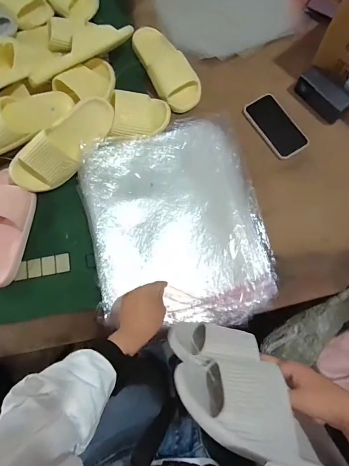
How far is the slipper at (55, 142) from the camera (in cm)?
66.6
